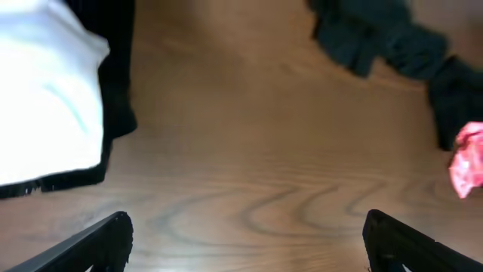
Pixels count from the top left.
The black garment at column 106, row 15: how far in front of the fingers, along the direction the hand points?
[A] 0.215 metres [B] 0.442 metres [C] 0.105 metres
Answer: [A] 0.215 metres
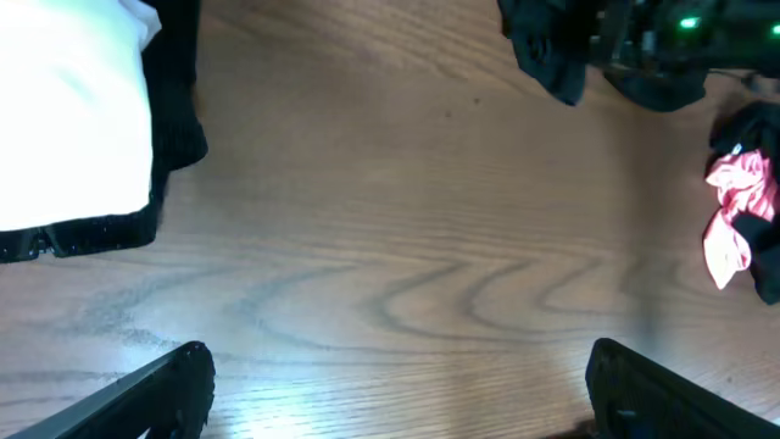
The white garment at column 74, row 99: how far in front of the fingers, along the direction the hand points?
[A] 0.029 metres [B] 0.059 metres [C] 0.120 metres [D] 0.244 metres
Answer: [C] 0.120 metres
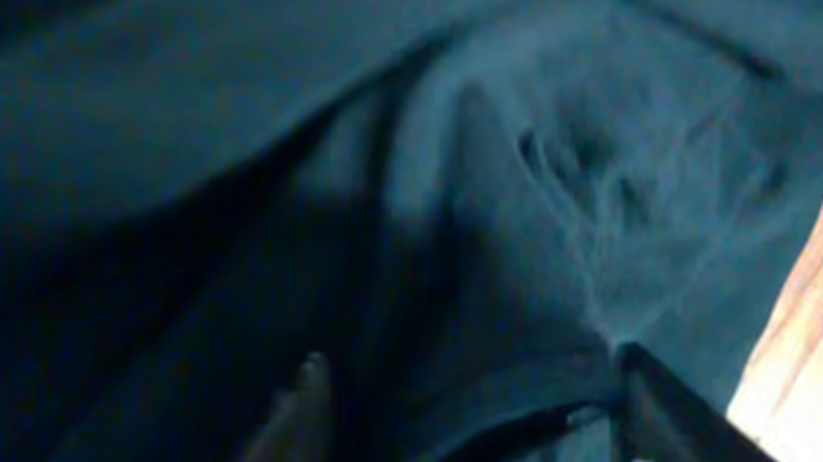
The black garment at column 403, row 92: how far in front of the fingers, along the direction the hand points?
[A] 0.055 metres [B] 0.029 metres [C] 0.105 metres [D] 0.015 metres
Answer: [B] 0.029 metres
